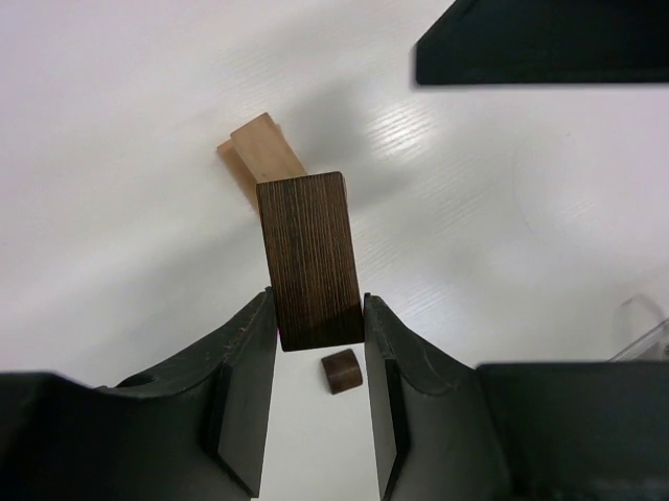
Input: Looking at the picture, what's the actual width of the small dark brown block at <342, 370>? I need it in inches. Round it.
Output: about 1 inch
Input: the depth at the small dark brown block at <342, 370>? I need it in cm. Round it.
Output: about 36 centimeters
